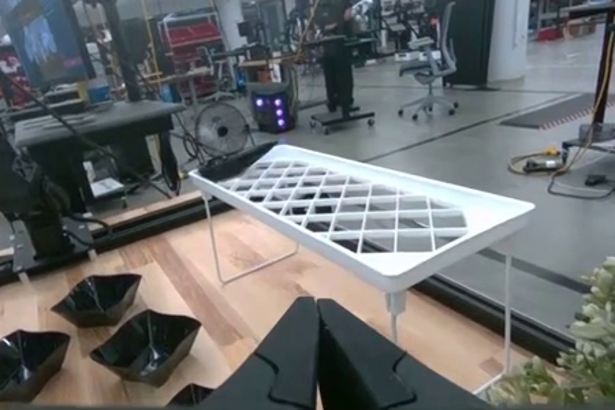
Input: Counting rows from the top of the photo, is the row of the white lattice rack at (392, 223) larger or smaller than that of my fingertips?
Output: The row number is smaller for the white lattice rack at (392, 223).
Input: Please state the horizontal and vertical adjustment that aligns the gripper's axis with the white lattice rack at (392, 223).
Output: The gripper should go 0.079 m right and 0.051 m down.
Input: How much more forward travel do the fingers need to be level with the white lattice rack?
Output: Approximately 0.222 m.
